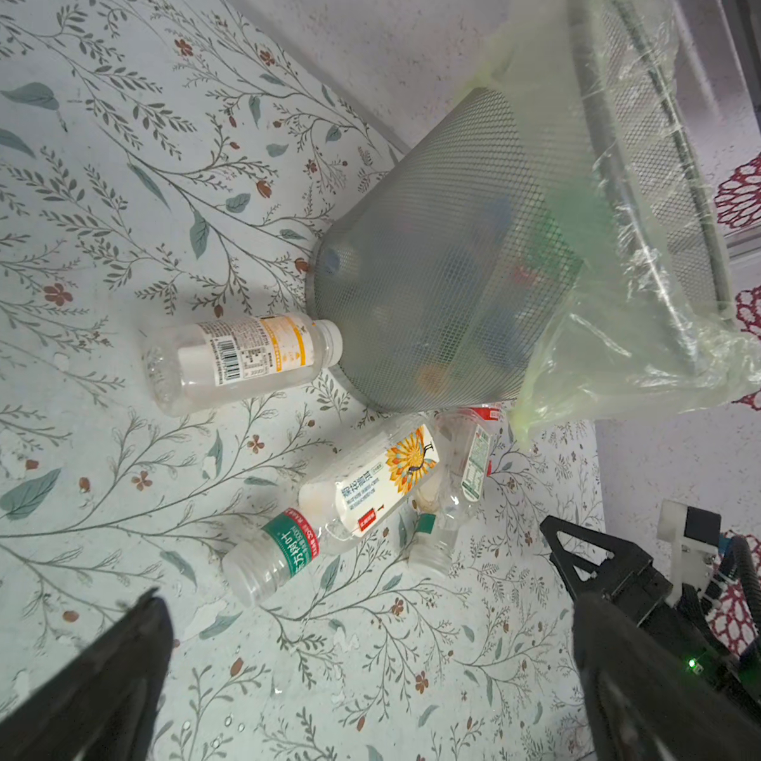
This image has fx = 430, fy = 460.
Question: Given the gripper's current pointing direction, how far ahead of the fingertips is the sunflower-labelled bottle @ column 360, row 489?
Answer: Approx. 20.1 centimeters.

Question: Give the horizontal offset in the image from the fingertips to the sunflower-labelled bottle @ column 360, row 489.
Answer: 1.1 centimeters to the left.

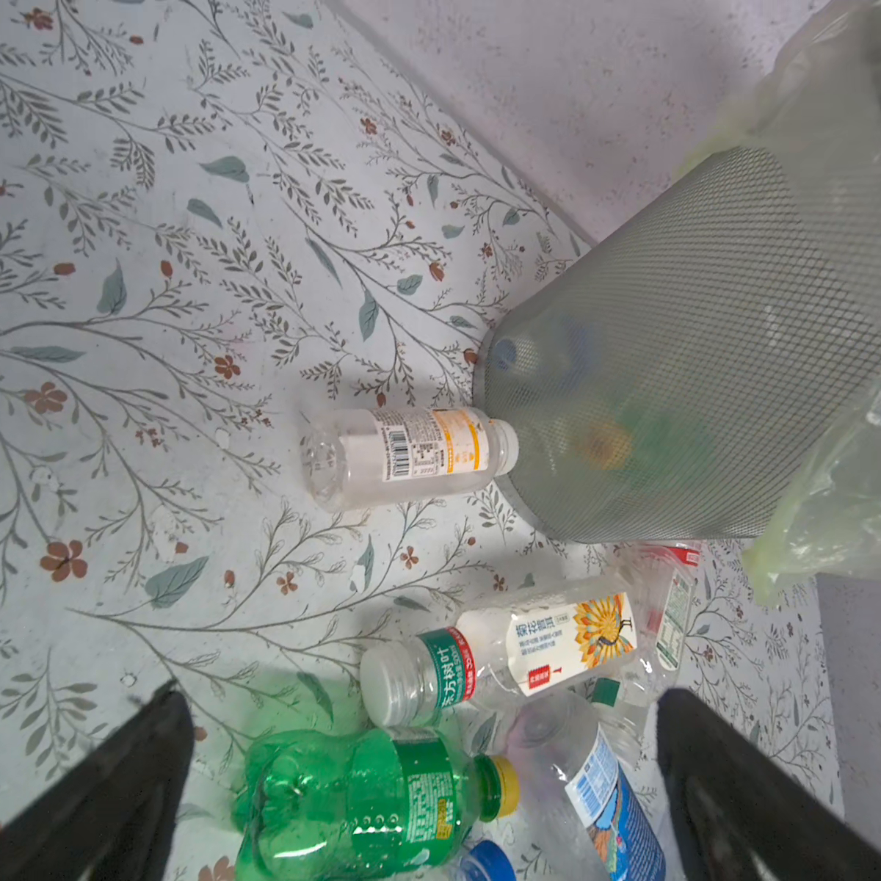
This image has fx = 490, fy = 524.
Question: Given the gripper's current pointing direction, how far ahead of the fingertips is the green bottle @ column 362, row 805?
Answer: Approx. 7.4 centimeters.

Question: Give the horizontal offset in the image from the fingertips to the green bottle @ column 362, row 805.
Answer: 3.0 centimeters to the left.

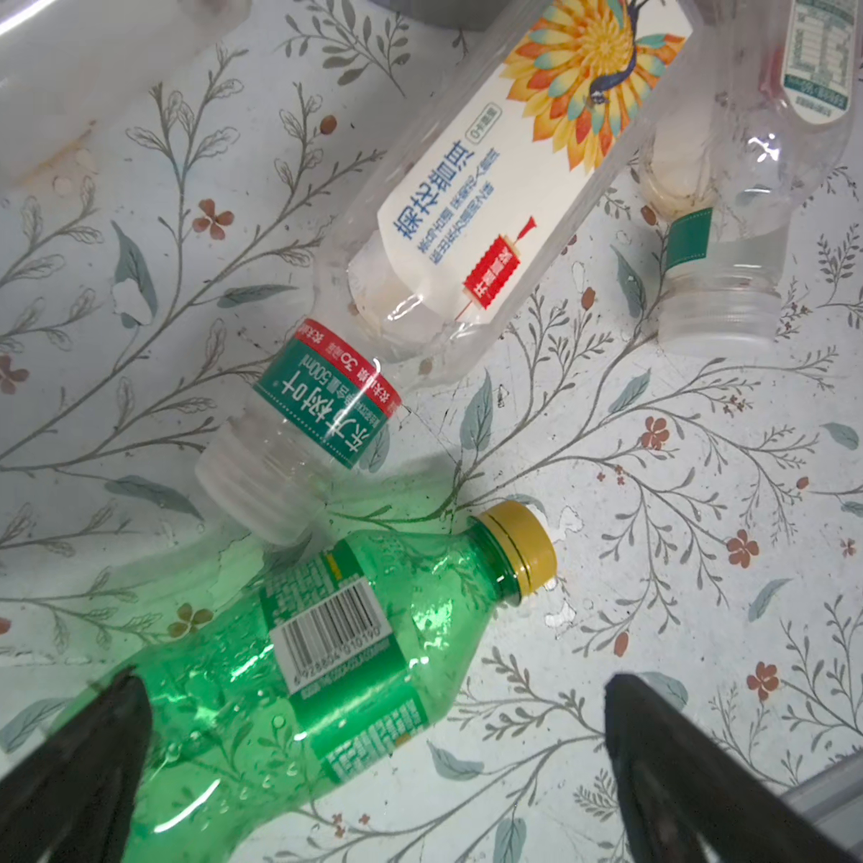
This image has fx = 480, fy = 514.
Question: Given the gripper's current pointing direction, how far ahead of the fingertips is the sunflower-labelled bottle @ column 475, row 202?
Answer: Approx. 8.6 centimeters.

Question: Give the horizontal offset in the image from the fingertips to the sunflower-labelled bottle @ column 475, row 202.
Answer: 2.7 centimeters to the right.

